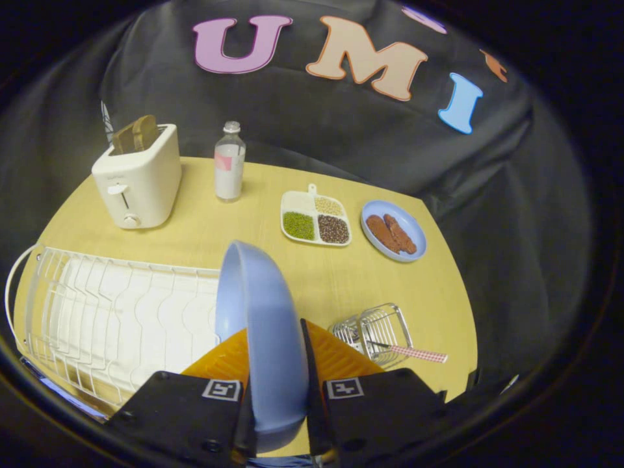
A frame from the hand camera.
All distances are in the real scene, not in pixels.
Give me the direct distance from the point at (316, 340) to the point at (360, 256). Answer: 0.358 m
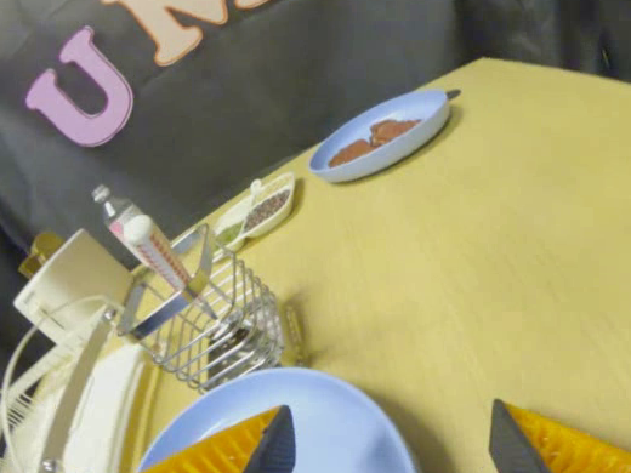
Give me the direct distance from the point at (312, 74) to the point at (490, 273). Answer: 0.699 m
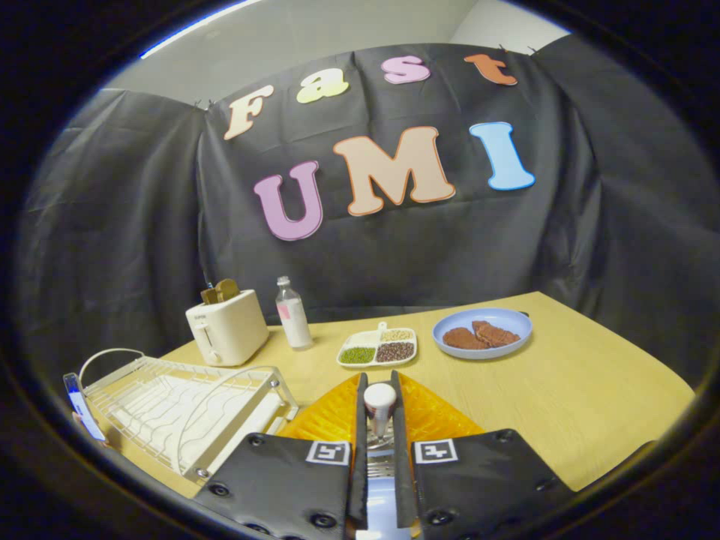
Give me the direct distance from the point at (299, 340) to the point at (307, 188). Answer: 0.605 m
